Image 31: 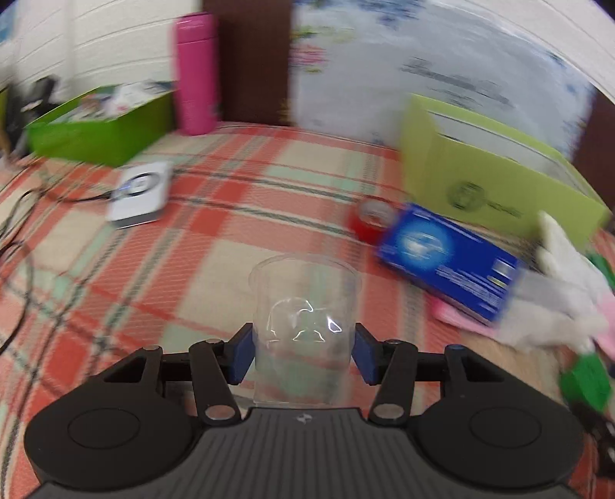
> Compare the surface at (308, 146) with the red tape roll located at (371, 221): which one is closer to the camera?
the red tape roll located at (371, 221)
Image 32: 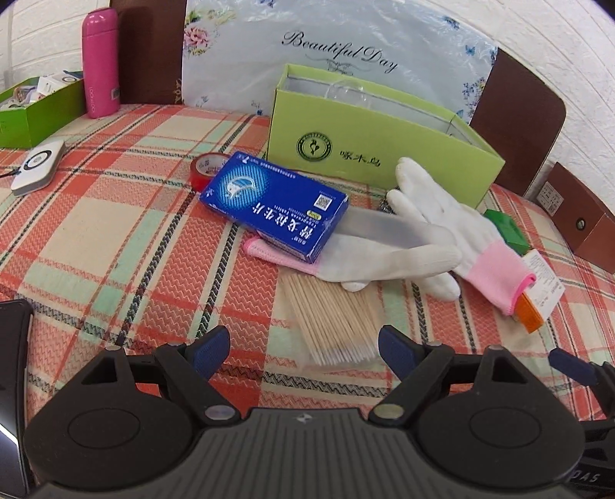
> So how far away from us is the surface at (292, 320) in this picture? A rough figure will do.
184 millimeters
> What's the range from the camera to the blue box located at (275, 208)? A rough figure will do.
206 millimeters
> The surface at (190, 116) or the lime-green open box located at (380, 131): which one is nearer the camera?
the lime-green open box located at (380, 131)
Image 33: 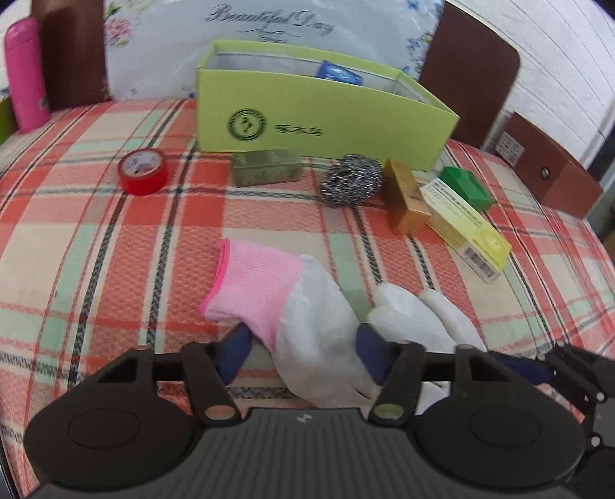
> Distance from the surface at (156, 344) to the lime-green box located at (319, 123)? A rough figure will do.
233 millimeters
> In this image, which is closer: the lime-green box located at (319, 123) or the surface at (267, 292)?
the surface at (267, 292)
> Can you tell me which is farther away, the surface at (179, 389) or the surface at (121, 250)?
the surface at (121, 250)
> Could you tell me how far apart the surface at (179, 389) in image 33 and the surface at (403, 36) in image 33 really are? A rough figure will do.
488 millimeters
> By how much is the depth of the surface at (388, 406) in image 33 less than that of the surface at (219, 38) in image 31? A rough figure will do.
268 millimeters
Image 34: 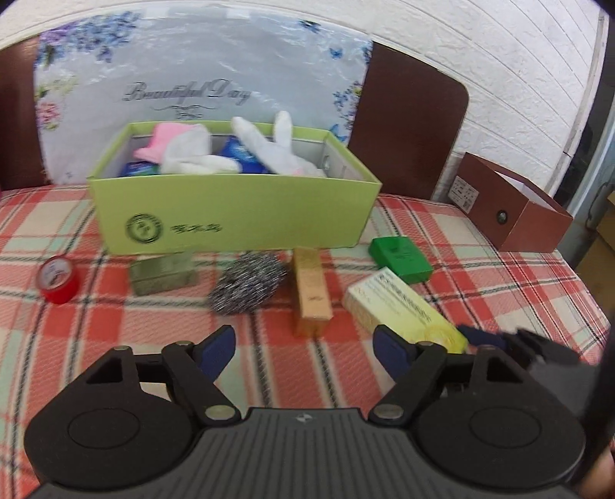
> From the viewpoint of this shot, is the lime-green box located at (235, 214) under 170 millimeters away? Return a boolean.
false
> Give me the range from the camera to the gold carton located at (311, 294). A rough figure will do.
228 millimeters
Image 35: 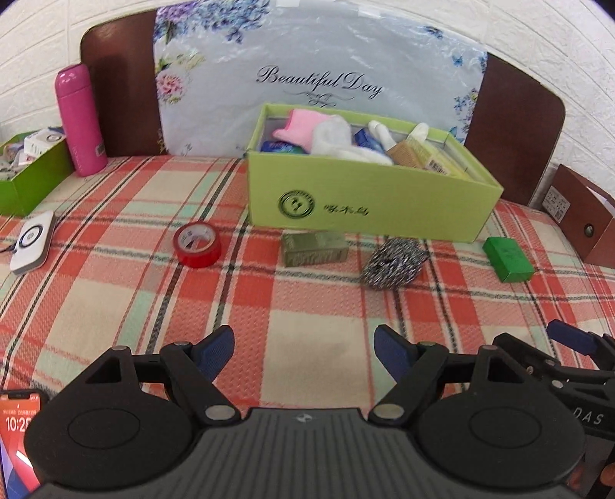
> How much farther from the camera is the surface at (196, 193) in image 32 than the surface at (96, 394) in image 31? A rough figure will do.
192 millimeters
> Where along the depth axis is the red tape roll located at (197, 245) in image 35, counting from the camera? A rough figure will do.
258 millimeters
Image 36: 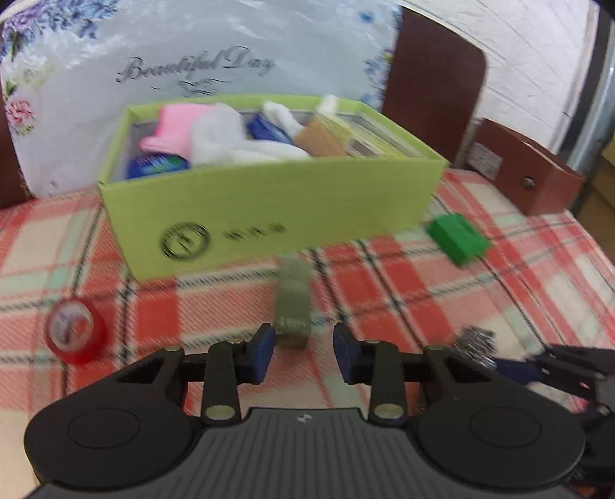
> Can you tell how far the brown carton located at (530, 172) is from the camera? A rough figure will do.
359 millimeters
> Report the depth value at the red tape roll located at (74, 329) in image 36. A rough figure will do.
151 millimeters
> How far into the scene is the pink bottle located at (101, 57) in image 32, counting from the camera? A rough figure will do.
273 millimeters
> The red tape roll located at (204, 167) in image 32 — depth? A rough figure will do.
248 millimeters
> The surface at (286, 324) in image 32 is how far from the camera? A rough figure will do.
181 millimeters
